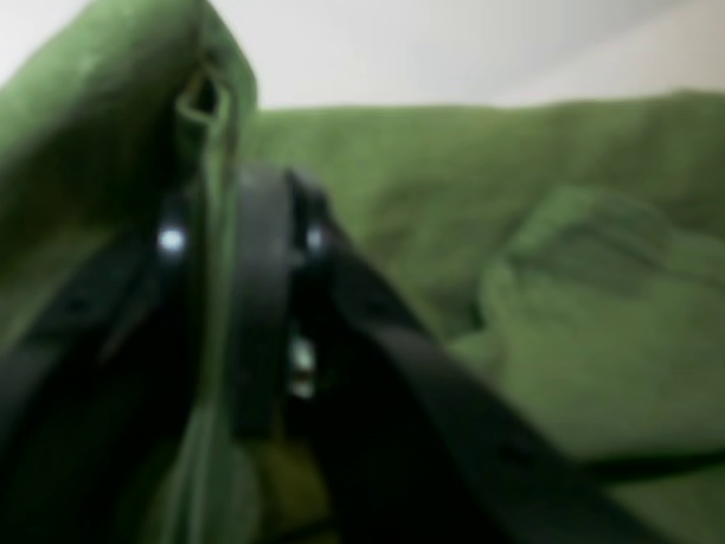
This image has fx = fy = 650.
The distance between the lens and the spot at pixel [491, 442] is 3 inches.
Judging by eye, the spot at pixel [132, 288] is 3 inches from the camera.
The nearer to the camera, of the spot at pixel [531, 19] and the spot at pixel [306, 251], is the spot at pixel [306, 251].
